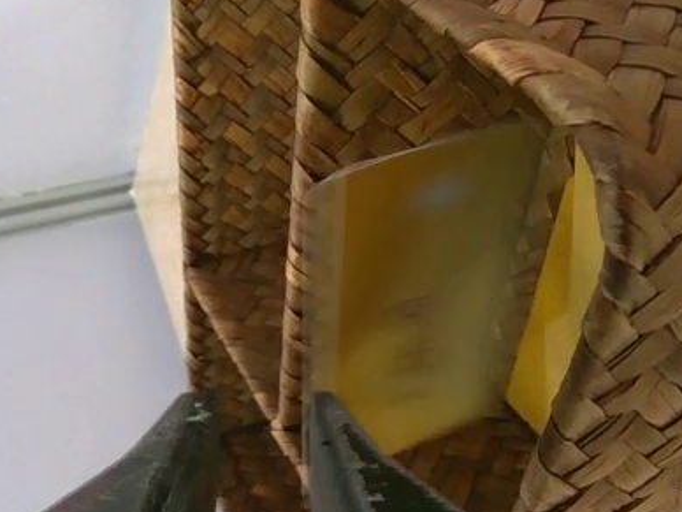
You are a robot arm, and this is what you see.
| the point at (11,396) vs the point at (572,175) depth delta | 47.8cm |
| more distant of the point at (426,215) / the point at (245,14) | The point at (245,14) |
| the point at (661,162) vs the point at (176,220) closest | The point at (661,162) |
| the point at (324,76) observed depth | 17.1cm |
| the point at (11,396) ↔ the point at (572,175) distance | 62.7cm |
